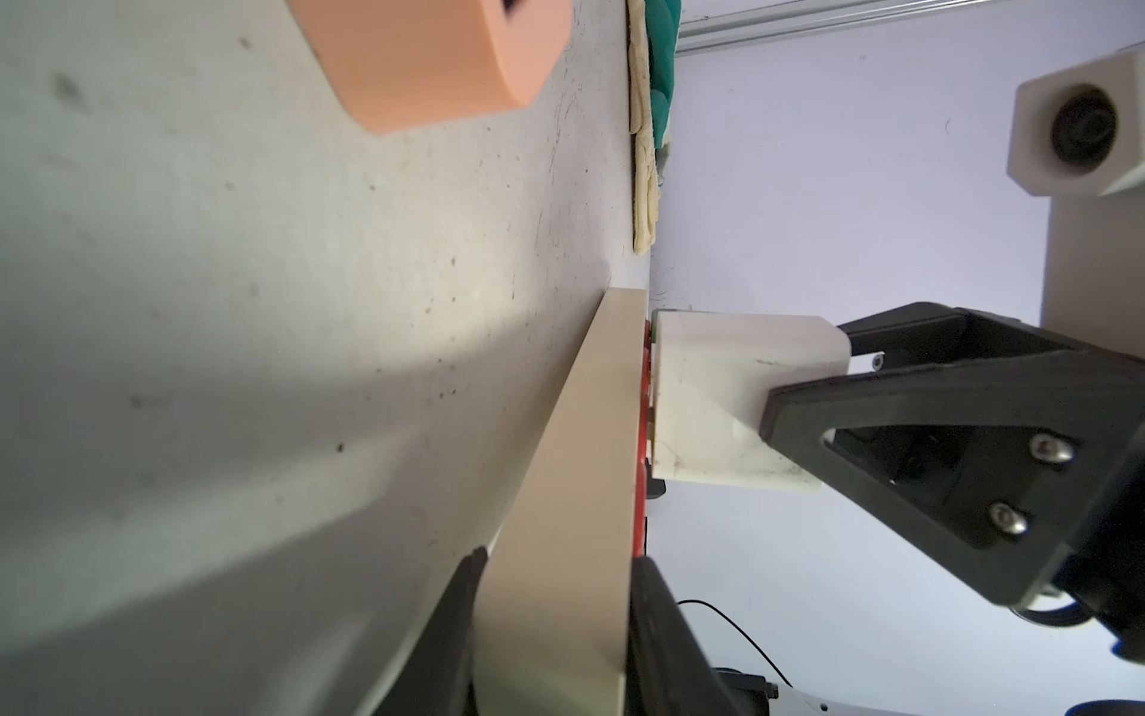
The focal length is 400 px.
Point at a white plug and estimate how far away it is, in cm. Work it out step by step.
Location: (730, 398)
Opposite edges: (746, 485), (753, 315)
Size in pixels = √((753 - 746)² + (485 - 315)²) = 170 px
Actual size ≈ 6.2 cm
Distance from the camera = focal length × actual size / size in pixels = 400 × 6.2 / 170 = 14.6 cm
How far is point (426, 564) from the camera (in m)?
0.089
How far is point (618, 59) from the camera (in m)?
0.285
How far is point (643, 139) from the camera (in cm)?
36.5
